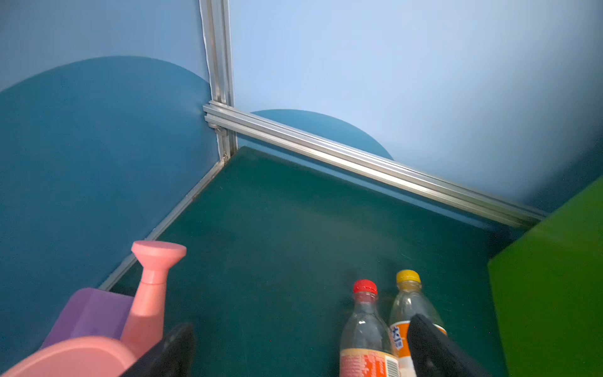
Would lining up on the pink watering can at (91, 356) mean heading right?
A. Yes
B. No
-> B.
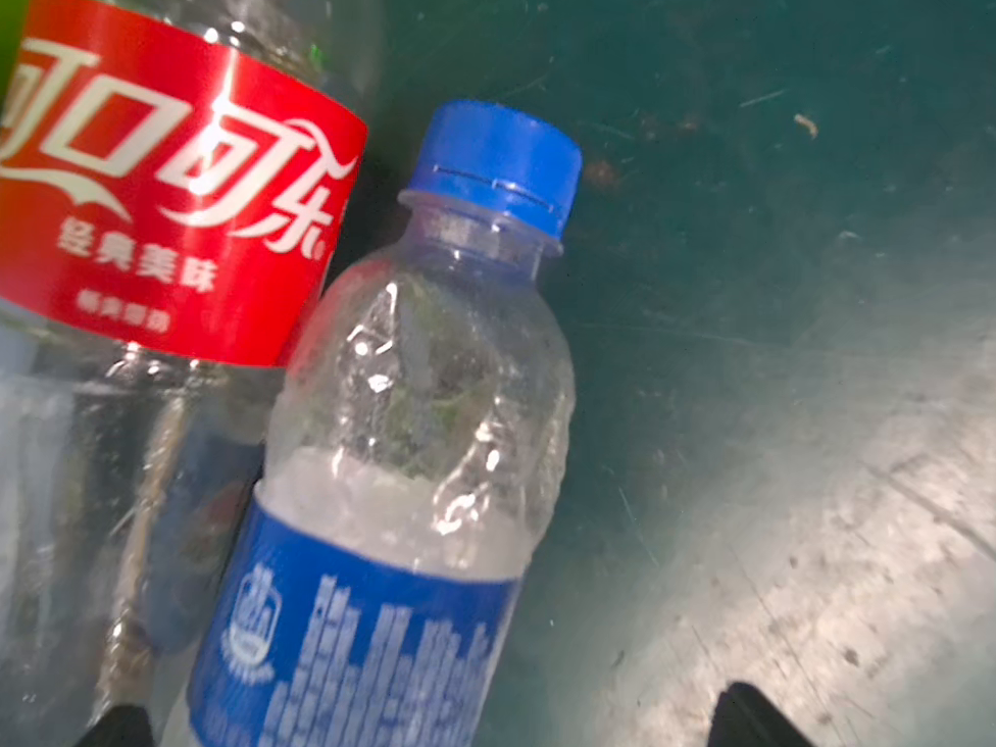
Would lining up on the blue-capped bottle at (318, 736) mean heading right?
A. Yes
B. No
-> B.
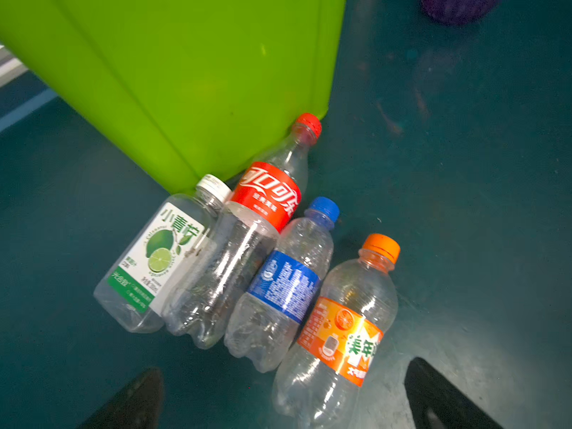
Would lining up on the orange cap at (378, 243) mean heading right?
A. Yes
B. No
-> A.
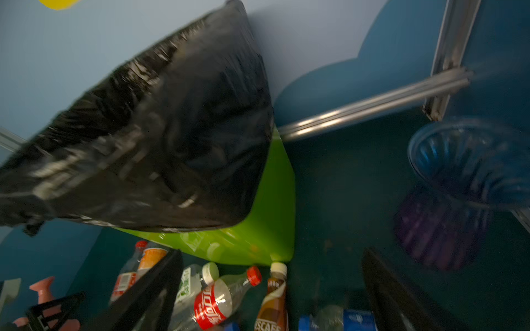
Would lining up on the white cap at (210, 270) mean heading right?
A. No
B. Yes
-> A.
